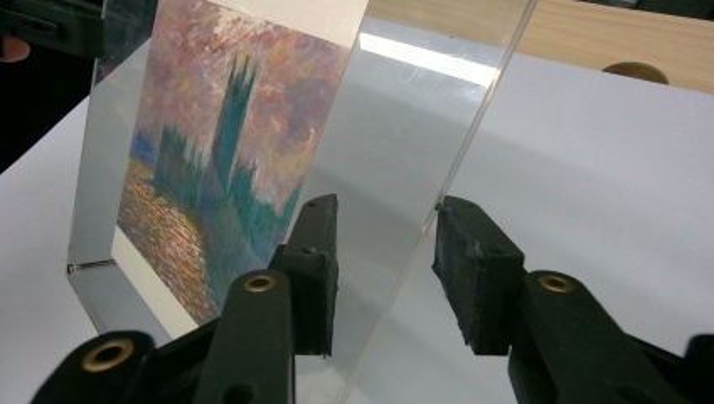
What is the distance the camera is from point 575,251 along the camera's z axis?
22.4cm

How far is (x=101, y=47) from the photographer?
221 mm

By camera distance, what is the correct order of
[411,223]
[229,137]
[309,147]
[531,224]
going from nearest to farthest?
1. [411,223]
2. [309,147]
3. [229,137]
4. [531,224]

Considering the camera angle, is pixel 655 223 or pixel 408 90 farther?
pixel 655 223

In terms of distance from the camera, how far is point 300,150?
5.18 inches

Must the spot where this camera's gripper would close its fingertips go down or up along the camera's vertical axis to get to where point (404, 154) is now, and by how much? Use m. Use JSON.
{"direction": "up", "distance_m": 0.019}

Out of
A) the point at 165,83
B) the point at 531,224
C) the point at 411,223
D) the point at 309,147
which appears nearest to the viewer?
the point at 411,223

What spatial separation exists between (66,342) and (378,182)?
1.138 ft

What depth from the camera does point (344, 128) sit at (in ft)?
0.370

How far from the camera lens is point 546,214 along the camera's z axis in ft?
0.789

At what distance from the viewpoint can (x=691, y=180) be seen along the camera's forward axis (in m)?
0.223

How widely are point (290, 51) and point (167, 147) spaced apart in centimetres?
10.5

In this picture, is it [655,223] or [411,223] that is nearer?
[411,223]

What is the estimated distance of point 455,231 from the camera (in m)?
0.085

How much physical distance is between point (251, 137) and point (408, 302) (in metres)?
0.147

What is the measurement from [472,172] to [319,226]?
0.217m

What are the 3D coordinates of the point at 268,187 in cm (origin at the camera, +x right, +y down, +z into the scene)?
(-3.5, -0.6, 14.7)

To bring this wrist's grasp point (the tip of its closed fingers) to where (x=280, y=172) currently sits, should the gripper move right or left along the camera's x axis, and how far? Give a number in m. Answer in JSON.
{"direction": "left", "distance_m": 0.038}

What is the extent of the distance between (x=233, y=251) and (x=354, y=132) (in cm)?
9.1

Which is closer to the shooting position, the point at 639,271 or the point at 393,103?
the point at 393,103

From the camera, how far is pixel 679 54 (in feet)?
0.950

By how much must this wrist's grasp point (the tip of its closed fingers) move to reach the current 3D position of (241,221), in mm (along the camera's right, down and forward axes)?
(-60, 2, 50)

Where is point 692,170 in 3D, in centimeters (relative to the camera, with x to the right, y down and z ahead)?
(20.9, -1.9, 22.5)

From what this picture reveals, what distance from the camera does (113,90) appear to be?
0.226m

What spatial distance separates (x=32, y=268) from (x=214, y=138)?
0.333m

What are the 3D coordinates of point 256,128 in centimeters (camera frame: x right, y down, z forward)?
(-4.2, -3.1, 15.6)

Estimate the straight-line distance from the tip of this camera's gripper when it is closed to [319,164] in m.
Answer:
0.030
